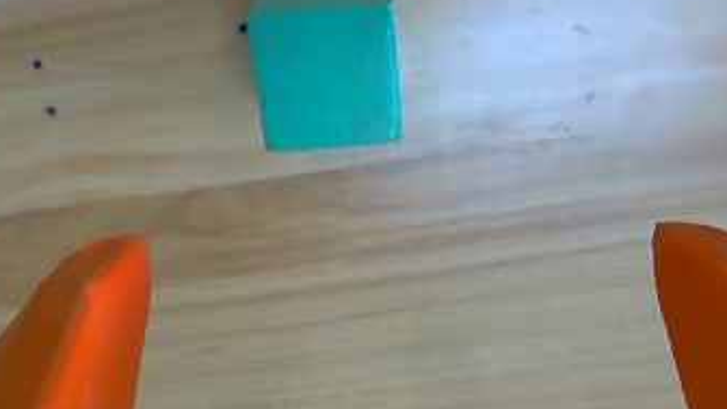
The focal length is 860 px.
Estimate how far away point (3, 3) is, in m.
0.271
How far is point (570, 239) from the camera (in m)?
0.303
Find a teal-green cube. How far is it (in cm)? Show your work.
Pixel: (321, 35)
Edge pixels: (255, 73), (397, 59)
Apparent size = sqrt((397 - 255)^2 + (73 - 59)^2) = 143 px
True size: about 3.9 cm
Depth = focal length * true size / apparent size = 860 * 3.9 / 143 = 23.5 cm
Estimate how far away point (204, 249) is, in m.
0.307
